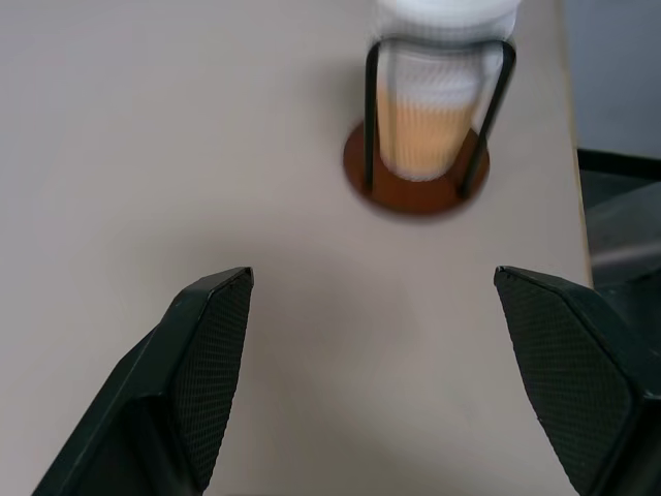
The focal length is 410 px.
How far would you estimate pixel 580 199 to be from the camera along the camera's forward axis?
285mm

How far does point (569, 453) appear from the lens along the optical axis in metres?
0.072

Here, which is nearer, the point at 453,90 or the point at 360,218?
the point at 453,90

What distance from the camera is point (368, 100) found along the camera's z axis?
23.9cm

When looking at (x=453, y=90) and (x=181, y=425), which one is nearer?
(x=181, y=425)

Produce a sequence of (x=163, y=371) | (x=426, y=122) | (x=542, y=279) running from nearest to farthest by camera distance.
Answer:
1. (x=163, y=371)
2. (x=542, y=279)
3. (x=426, y=122)

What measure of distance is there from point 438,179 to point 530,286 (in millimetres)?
212

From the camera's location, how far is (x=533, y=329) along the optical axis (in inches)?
3.35

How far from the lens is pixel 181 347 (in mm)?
65

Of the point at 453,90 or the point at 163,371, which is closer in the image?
the point at 163,371

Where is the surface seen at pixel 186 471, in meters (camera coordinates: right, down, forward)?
(-0.024, 0.036, 0.066)

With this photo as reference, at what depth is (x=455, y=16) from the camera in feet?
0.583

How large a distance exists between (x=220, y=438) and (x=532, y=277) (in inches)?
2.84

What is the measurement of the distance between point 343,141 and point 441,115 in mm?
95

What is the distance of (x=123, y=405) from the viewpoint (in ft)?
0.188

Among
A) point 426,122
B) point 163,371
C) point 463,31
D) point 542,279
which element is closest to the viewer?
point 163,371

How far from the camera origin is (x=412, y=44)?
0.638ft

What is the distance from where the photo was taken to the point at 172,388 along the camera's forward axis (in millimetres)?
60

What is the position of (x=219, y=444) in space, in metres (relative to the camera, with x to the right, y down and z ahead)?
(-0.021, 0.038, 0.078)

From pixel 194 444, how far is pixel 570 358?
0.217 feet

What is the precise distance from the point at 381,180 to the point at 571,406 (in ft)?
0.765

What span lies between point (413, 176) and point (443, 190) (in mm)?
24

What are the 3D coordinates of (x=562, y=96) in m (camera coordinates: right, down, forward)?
(0.187, -0.125, 0.326)
